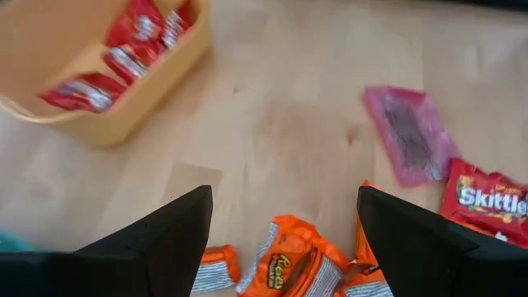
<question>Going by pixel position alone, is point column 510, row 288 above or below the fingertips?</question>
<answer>In the image, point column 510, row 288 is below the fingertips.</answer>
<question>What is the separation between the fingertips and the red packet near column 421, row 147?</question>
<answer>I'd put it at 20.5 centimetres.</answer>
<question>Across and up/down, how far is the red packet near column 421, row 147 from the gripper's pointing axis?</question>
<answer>It's 14.0 centimetres to the right and 2.9 centimetres down in the gripper's frame.</answer>
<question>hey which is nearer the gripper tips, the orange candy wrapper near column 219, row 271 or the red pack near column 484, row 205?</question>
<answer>Should be the orange candy wrapper.</answer>
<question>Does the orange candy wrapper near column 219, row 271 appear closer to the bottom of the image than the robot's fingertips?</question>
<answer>Yes.</answer>
